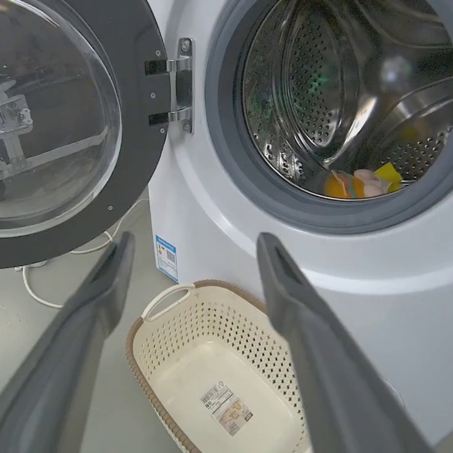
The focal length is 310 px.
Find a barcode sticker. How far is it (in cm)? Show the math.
Position in the image: (228, 409)
Endpoints: (215, 418), (238, 397)
Apparent span = sqrt((238 - 215)**2 + (418 - 397)**2) = 31 px
Actual span ~ 5.3 cm
Depth = focal length * actual span / apparent span = 310 * 5.3 / 31 = 53.0 cm
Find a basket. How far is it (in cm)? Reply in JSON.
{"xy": [209, 357], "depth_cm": 61.7}
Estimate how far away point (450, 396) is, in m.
0.373
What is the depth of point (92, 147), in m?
0.369
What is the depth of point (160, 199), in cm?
64.1
